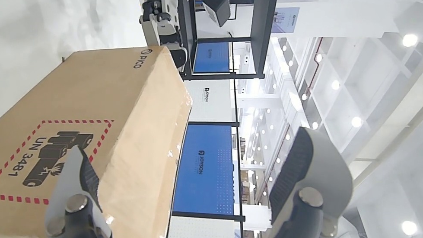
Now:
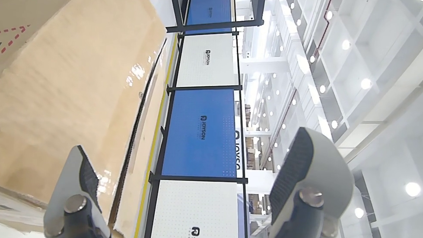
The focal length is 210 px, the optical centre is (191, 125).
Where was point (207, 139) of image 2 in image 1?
[204, 174]
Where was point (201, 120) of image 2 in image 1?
[198, 154]
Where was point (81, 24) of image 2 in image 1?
[145, 115]
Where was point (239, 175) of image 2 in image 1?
[236, 213]
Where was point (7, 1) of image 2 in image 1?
[78, 86]
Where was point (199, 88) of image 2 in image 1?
[197, 123]
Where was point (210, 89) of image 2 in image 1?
[207, 124]
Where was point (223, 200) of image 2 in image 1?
out of view
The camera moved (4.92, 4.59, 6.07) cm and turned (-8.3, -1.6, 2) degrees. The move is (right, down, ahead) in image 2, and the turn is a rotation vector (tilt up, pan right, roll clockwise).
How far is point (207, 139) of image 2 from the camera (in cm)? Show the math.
In image 1: (204, 174)
Lens distortion: small
Corrected for the turn = (204, 174) rotated by (8.3, 1.6, -2) degrees = (211, 142)
Parallax in x = 211 − 207 = 4 px, too small to triangulate
Depth ≈ 275.7 cm
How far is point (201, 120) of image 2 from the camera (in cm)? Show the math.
In image 1: (198, 154)
Lens distortion: small
Corrected for the turn = (198, 154) rotated by (8.3, 1.6, -2) degrees = (204, 123)
Parallax in x = 204 − 201 = 3 px, too small to triangulate
Depth ≈ 290.2 cm
